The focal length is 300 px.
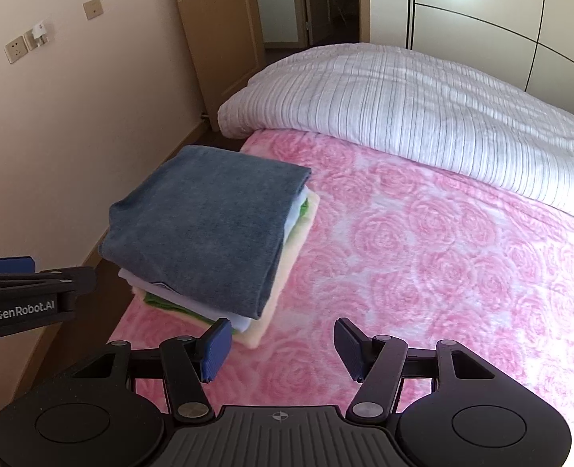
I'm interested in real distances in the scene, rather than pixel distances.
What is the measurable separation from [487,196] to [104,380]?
2.614 feet

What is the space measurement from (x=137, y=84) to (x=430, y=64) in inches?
51.35

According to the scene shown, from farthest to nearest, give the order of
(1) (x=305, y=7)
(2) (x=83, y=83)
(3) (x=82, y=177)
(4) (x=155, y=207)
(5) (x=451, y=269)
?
1. (1) (x=305, y=7)
2. (3) (x=82, y=177)
3. (2) (x=83, y=83)
4. (5) (x=451, y=269)
5. (4) (x=155, y=207)

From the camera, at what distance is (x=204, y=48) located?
1.47 m

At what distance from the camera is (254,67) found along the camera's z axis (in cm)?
202.7

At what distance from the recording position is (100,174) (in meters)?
1.20

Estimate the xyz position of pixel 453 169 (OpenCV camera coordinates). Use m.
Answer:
(0.417, -0.165, 0.658)

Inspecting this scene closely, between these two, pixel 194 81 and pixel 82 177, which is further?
pixel 194 81

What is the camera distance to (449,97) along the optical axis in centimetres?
68.4

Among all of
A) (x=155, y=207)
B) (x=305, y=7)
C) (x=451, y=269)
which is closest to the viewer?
(x=155, y=207)

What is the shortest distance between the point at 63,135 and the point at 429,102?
131.4 centimetres

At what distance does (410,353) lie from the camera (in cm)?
8.7

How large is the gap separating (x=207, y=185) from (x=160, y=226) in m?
0.10

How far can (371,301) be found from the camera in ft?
1.59

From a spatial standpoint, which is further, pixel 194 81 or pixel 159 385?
pixel 194 81

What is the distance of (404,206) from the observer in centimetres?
61.7

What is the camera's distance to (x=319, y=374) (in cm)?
40.7

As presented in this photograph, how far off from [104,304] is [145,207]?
105.7 centimetres

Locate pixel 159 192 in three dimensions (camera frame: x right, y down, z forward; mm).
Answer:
(-191, -64, 416)

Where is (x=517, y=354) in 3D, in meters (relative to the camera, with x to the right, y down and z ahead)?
(0.399, 0.198, 0.368)

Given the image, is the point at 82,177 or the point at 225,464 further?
the point at 82,177

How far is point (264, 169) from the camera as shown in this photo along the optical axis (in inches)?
17.47

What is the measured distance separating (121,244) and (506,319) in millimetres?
640
